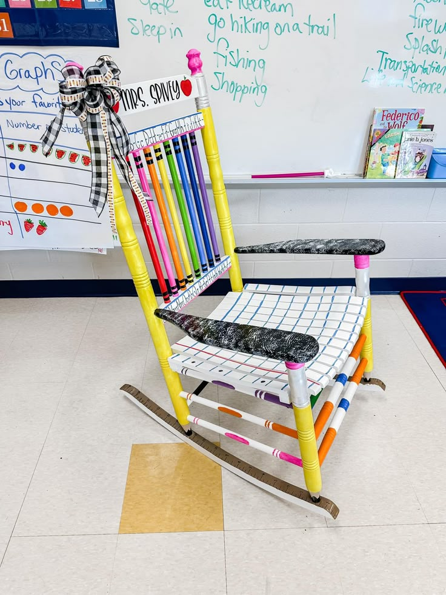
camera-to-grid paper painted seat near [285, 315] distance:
1.59m
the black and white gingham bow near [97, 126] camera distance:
1.20m
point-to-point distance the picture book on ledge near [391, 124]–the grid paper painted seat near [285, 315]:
0.95m
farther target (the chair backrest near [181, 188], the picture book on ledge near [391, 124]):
The picture book on ledge
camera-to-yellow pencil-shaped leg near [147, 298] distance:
1.40m
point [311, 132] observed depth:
2.02m
